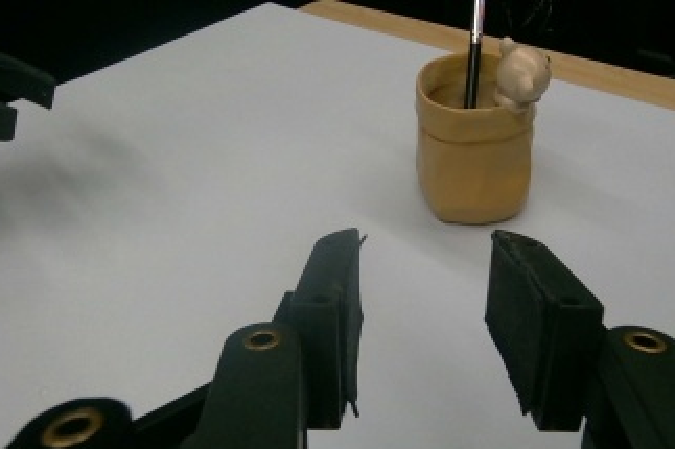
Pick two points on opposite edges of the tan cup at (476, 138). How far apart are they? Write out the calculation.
True size ≈ 6.4 cm
Edge pixels: (419, 138), (531, 138)
Apparent size = 531 - 419 = 112 px
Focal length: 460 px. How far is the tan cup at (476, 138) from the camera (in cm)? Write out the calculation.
Distance from the camera = focal length · true size / apparent size = 460 · 6.4 / 112 = 26.3 cm
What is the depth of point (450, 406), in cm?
20.7
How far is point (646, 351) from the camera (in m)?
0.07
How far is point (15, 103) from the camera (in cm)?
47.0
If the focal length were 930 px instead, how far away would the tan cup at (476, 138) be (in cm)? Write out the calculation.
Distance from the camera = focal length · true size / apparent size = 930 · 6.4 / 112 = 53.1 cm
